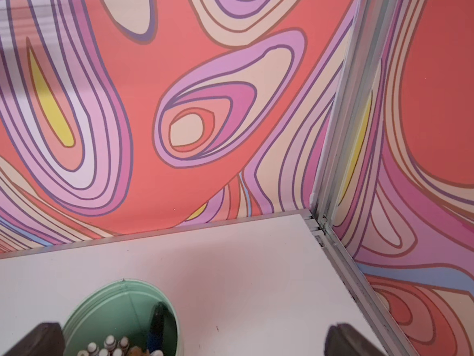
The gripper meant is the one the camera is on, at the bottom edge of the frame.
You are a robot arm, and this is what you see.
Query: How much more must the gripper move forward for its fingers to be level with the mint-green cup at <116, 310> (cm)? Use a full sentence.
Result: The axial distance from the jaws to the mint-green cup at <116, 310> is 12.9 cm.
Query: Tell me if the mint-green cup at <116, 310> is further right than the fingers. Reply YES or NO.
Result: NO
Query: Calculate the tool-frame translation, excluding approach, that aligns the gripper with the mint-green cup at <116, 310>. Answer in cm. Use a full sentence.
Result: Aligning the claw with the mint-green cup at <116, 310> in the gripper frame takes 8.5 cm to the left and 14.0 cm down.
